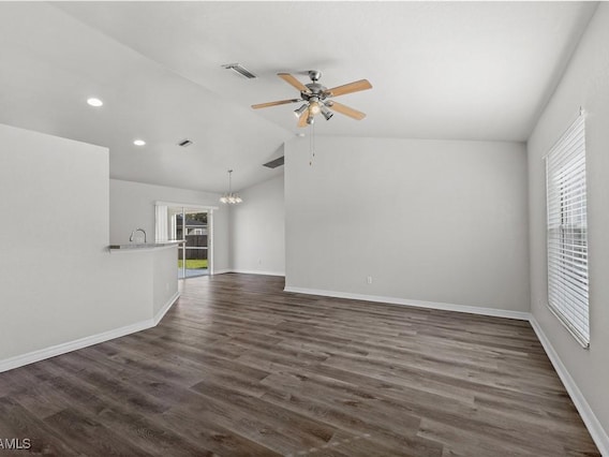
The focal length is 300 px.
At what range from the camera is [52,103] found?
161 inches

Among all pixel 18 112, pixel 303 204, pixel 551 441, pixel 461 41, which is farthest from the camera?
pixel 303 204

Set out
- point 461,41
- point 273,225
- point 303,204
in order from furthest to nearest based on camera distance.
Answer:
point 273,225
point 303,204
point 461,41

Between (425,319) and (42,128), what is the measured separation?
6583mm

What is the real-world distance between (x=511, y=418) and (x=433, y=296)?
10.3 feet

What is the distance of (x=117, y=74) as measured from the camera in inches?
145

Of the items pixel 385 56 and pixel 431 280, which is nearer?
pixel 385 56

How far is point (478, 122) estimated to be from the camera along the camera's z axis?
13.0ft

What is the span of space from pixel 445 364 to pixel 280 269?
6.49 metres

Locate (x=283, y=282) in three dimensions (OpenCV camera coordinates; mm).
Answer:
(-544, 1406, 7770)

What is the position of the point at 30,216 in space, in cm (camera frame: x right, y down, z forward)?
(-273, -12, 295)

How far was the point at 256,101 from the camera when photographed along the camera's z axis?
4054 mm

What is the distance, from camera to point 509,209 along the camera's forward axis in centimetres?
463

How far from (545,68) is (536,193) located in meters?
1.93

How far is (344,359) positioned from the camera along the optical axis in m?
3.05

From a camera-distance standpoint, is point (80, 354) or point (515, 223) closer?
point (80, 354)

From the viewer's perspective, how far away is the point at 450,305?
16.4 feet

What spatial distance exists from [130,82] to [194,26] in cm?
194

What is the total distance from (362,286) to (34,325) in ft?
15.5

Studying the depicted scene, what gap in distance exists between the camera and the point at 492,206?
4.73m

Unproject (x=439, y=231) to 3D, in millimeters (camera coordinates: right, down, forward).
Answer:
(2261, 47, 5080)

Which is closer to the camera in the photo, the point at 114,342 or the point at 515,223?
the point at 114,342

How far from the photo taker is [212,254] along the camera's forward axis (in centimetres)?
946
